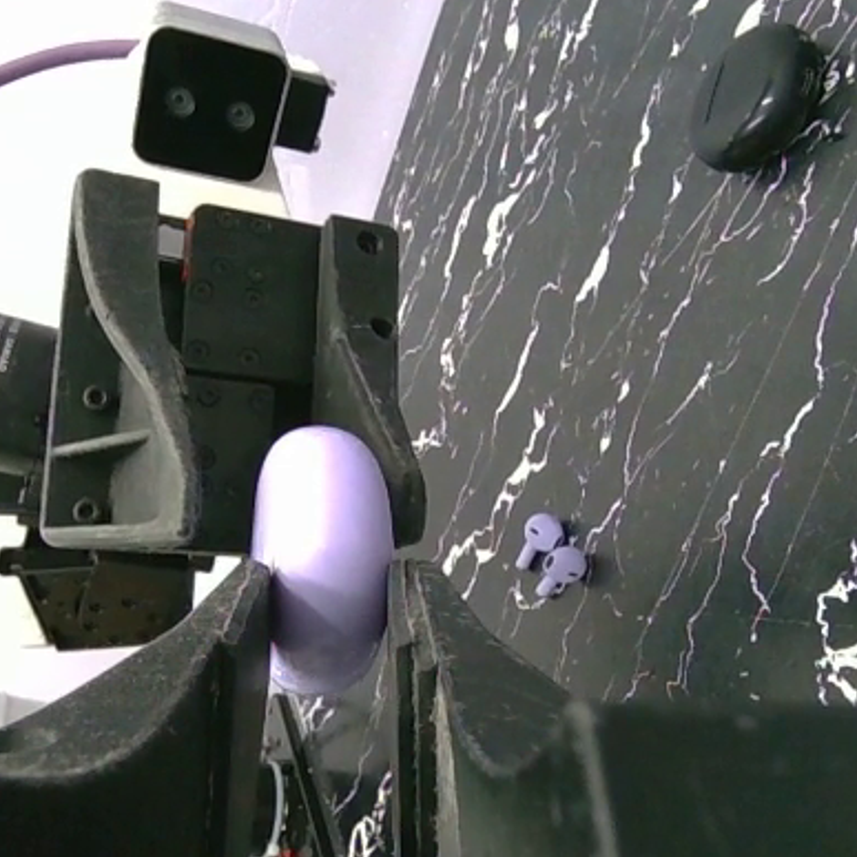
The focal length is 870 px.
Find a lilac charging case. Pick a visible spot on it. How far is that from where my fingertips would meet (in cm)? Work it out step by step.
Where the fingertips would meet: pixel (332, 573), depth ~ 14.9 cm
Lilac charging case: pixel (322, 534), depth ~ 14.6 cm
Ahead = object depth - fingertip depth = 14.6 - 14.9 = -0.3 cm
Right of the fingertips ~ -0.2 cm
Down from the fingertips ~ -0.7 cm
Total distance = sqrt(ahead**2 + right**2 + down**2) = sqrt((-0.3)**2 + (-0.2)**2 + (-0.7)**2) = 0.8 cm
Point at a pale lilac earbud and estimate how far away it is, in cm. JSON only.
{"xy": [543, 534], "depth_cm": 36.4}
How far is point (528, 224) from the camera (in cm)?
46.2
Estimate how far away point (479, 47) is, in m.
0.592
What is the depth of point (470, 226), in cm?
53.2
